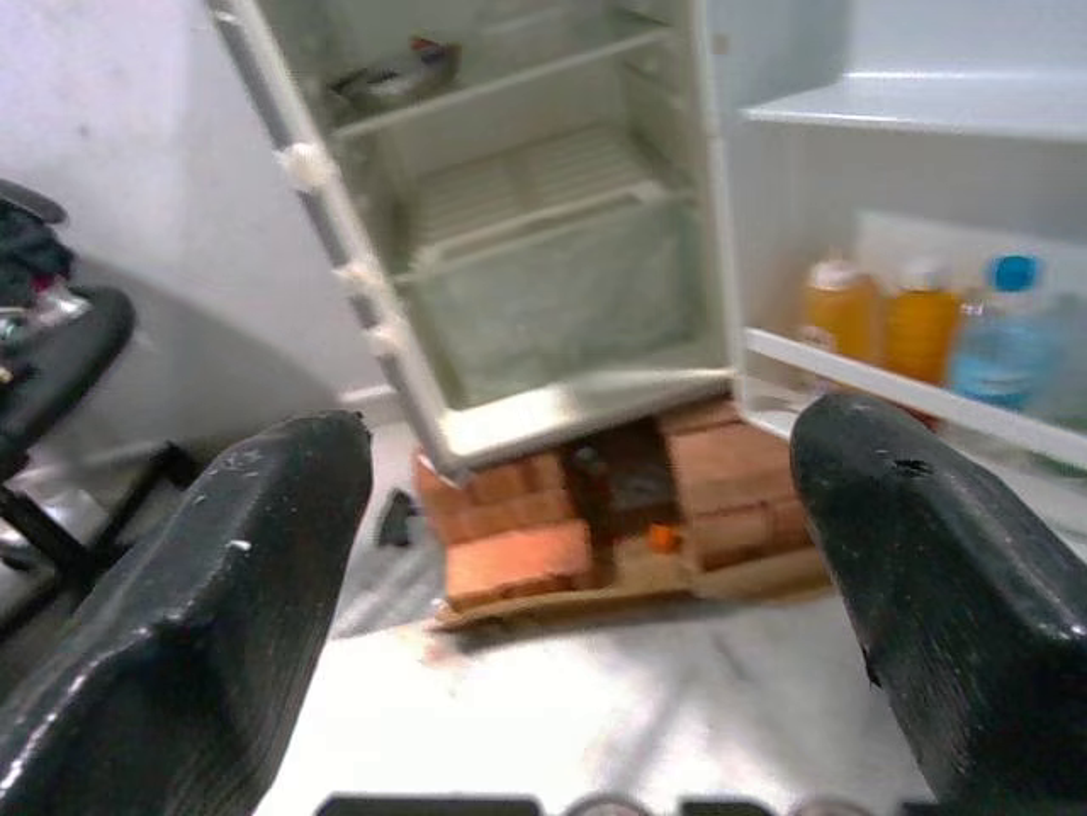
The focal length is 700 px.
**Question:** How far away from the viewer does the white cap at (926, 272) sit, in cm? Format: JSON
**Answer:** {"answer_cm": 55.8}

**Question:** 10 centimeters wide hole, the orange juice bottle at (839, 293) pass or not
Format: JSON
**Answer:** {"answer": true}

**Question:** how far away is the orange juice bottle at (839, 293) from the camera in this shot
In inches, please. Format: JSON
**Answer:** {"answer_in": 24.5}

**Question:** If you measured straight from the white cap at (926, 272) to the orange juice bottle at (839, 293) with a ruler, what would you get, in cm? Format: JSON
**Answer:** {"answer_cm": 7.7}

